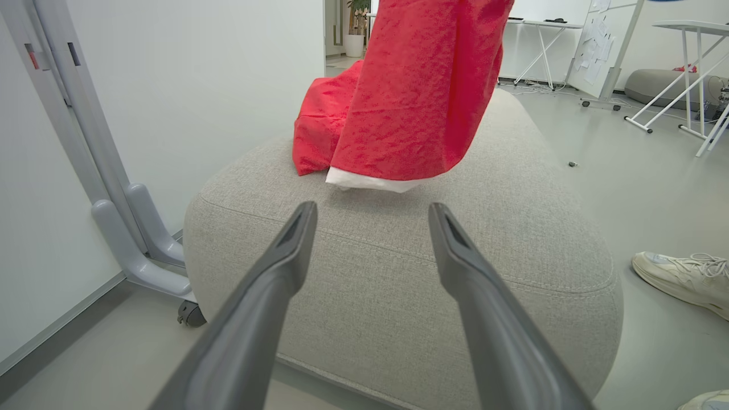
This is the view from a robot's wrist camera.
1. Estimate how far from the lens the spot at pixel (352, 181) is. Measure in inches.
Depth: 10.0in.
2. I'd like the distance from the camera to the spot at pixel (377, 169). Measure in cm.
Around 24.6cm.
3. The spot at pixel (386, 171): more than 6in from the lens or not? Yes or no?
yes
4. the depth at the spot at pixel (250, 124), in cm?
86.4cm from the camera.
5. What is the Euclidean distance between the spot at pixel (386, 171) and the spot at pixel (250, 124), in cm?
About 75.1cm.
